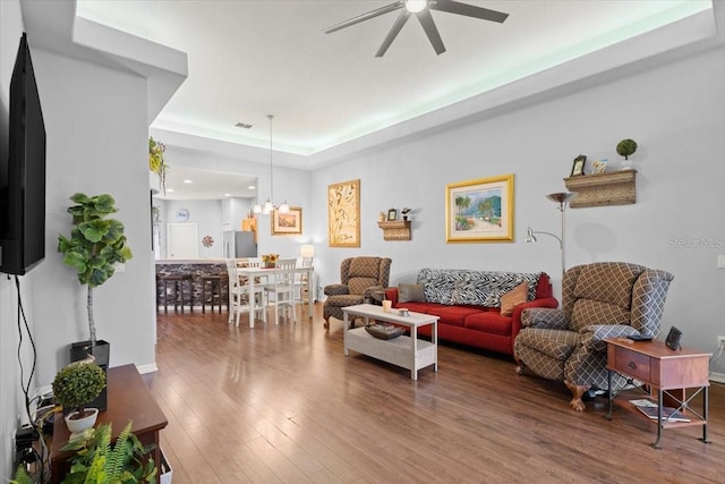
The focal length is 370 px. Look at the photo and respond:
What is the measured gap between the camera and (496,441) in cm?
236

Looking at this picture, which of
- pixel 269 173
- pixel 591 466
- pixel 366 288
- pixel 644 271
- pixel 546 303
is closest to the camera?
pixel 591 466

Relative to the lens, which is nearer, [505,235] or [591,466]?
[591,466]

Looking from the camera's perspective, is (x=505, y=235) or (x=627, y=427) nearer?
(x=627, y=427)

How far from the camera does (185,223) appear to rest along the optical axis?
12000mm

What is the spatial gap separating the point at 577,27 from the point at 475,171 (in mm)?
1992

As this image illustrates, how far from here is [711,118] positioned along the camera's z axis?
3307 mm

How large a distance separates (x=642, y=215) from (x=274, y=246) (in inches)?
241

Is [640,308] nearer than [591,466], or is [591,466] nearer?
[591,466]

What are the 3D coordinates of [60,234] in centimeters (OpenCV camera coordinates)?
(-255, -7, 315)

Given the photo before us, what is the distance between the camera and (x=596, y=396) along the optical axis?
3.02 meters

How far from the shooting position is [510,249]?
479 cm

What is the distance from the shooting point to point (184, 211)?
12.0 meters

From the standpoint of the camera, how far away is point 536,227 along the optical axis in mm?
4520

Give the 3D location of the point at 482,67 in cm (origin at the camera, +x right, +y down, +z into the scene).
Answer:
(141, -206, 439)

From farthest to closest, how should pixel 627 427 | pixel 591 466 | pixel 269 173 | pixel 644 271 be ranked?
1. pixel 269 173
2. pixel 644 271
3. pixel 627 427
4. pixel 591 466

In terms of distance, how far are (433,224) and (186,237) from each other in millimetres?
9246

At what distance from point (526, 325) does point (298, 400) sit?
213cm

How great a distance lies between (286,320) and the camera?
6035mm

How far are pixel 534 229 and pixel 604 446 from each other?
271 cm

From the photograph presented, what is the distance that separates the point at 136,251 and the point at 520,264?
4.31 m

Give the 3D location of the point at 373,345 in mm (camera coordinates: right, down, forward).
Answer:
(111, 1064, 3842)

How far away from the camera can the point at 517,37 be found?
12.2ft
